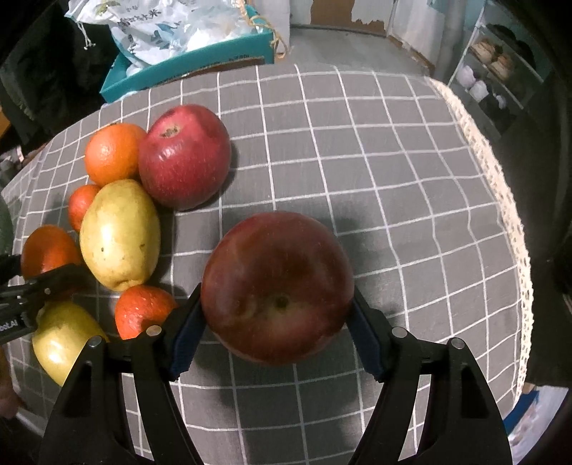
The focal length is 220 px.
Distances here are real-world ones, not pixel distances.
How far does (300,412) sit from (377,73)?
0.31 metres

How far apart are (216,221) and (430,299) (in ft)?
0.56

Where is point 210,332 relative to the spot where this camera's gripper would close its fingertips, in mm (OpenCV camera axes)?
(-46, 31, 4)

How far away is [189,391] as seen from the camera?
0.11 meters

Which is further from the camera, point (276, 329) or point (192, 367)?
point (192, 367)

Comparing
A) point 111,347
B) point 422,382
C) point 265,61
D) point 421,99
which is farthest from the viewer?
point 265,61

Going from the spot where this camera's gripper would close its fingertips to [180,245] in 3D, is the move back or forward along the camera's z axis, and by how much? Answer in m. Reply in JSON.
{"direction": "forward", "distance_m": 0.026}

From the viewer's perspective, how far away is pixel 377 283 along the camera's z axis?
5.37 inches

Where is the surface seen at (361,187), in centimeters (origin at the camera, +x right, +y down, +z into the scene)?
(6.7, -3.4, 16.1)

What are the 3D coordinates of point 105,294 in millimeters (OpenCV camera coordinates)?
(-145, 53, 140)

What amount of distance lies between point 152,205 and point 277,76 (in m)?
0.17

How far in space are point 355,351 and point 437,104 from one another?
0.833ft

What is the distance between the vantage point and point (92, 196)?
129 mm

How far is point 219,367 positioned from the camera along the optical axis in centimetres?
12.2

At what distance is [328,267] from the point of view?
0.271ft

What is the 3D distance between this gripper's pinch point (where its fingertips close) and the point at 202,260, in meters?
0.06

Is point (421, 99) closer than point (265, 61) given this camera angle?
Yes

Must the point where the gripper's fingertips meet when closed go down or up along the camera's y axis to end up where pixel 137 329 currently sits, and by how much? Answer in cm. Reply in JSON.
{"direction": "down", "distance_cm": 1.9}

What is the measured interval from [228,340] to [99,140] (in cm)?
17.2

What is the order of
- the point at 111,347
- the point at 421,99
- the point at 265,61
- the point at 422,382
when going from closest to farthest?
the point at 111,347, the point at 422,382, the point at 421,99, the point at 265,61

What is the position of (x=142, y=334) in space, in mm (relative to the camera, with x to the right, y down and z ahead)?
(-50, 39, 65)

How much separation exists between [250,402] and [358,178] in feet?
0.59

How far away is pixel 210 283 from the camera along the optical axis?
0.08m

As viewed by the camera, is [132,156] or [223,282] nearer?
[223,282]

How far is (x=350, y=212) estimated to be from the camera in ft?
0.51

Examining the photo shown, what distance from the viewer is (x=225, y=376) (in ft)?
0.39

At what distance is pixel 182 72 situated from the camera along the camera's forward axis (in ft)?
0.98
